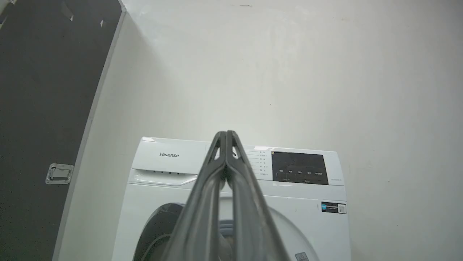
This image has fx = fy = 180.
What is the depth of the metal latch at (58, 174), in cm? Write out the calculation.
Actual span: about 11.3 cm
Edge pixels: (58, 184), (60, 163)
Span in pixels = sqrt((60 - 58)^2 + (184 - 163)^2) = 21 px
Depth = focal length * actual span / span in pixels = 180 * 11.3 / 21 = 96.9 cm
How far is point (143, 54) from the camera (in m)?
1.220
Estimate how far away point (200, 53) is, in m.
1.211
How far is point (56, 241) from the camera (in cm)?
88.2
